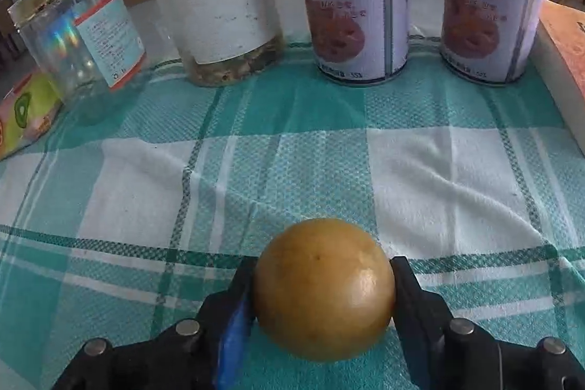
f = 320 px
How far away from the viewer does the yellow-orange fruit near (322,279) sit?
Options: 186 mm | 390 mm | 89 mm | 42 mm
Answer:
89 mm
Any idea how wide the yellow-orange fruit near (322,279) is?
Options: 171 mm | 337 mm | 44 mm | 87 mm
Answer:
44 mm
